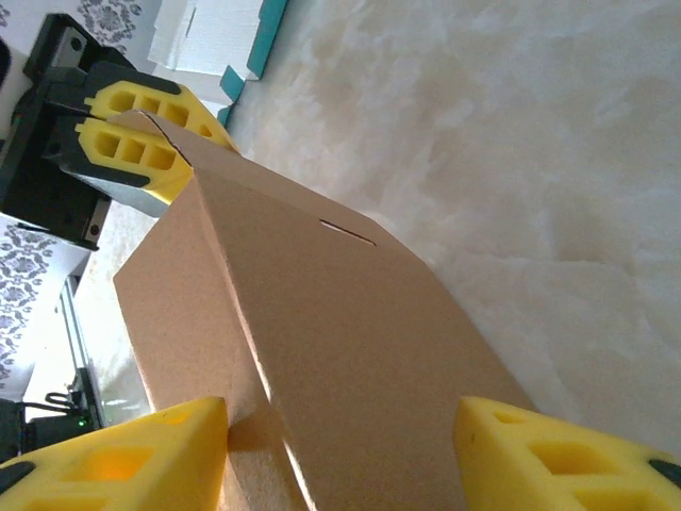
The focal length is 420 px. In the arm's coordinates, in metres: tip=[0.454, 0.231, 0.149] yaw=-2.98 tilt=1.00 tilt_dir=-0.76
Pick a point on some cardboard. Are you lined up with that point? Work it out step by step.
Cardboard: pixel (268, 298)
Going straight down, the gripper lands at: (343, 418)
Gap right in the image ≈ -0.019 m
Gap up in the image ≈ 0.028 m
Image right, in the arm's axes = (cos(yaw), sin(yaw)) = (cos(-2.98), sin(-2.98)) = (-0.987, -0.161)
Image up, in the arm's axes = (-sin(yaw), cos(yaw)) = (0.161, -0.987)
Move = gap right × image right + gap up × image up = -0.019 × (-0.987, -0.161) + 0.028 × (0.161, -0.987) = (0.023, -0.025) m
Target = tip + move = (0.454, 0.231) + (0.023, -0.025) = (0.477, 0.206) m
Length of the move = √(0.023² + (-0.025)²) = 0.034 m
Lined up (within 0.02 m)? 0.034 ≥ 0.02, so no
